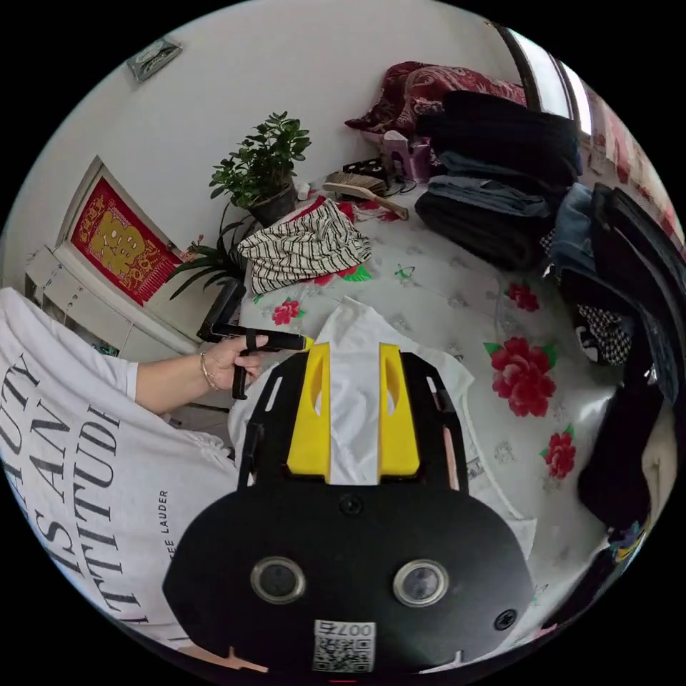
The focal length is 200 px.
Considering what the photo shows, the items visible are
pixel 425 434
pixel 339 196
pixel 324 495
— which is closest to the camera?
pixel 324 495

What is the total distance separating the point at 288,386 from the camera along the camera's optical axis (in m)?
0.089

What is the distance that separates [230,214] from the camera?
0.716 metres

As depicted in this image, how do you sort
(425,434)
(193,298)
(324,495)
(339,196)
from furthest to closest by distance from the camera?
(193,298) → (339,196) → (425,434) → (324,495)

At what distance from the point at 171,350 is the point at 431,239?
197.1 cm

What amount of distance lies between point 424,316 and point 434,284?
0.079m

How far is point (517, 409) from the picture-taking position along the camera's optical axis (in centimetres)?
21.9

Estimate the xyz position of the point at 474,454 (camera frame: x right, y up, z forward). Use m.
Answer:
(0.175, -0.137, 0.216)

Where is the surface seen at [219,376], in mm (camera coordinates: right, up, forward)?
(-197, -39, 278)

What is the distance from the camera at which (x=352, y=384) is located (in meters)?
0.301

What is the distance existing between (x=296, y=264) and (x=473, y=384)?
1.432 feet

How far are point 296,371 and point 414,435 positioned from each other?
6.0cm

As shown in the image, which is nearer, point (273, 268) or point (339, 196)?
point (273, 268)

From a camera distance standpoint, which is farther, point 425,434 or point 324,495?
point 425,434

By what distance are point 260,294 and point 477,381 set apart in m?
0.517

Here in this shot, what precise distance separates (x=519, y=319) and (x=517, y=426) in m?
0.186

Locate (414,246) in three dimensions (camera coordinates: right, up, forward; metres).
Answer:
(0.161, 0.243, 0.414)

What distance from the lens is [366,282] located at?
0.403 m

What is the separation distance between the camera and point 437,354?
27.9 cm

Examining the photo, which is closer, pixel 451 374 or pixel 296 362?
pixel 296 362

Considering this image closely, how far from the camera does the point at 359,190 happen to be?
535 mm

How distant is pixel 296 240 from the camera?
458 millimetres

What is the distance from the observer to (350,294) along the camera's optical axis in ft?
1.316
